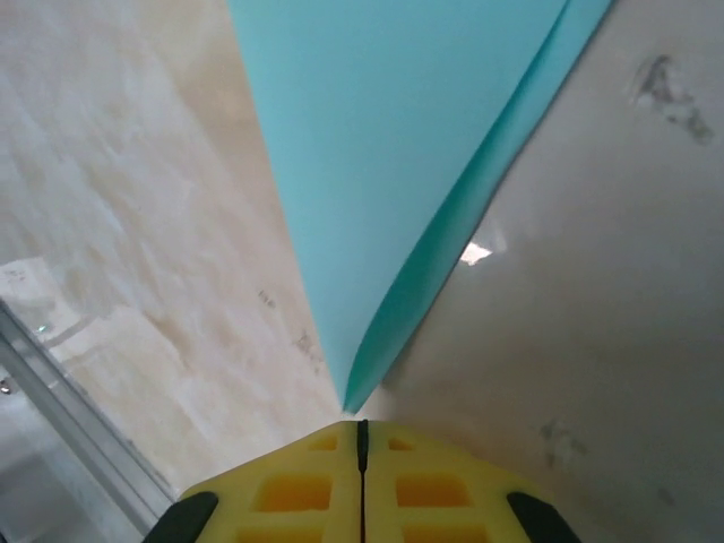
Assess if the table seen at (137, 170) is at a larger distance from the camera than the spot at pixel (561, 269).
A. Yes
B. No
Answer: A
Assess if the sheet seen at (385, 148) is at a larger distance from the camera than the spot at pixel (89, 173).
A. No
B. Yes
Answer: A
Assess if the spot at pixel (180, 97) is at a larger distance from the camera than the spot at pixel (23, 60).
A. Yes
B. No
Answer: B
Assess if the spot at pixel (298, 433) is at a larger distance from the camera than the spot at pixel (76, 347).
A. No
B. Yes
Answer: A
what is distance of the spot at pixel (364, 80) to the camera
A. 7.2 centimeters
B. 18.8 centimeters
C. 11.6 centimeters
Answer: A
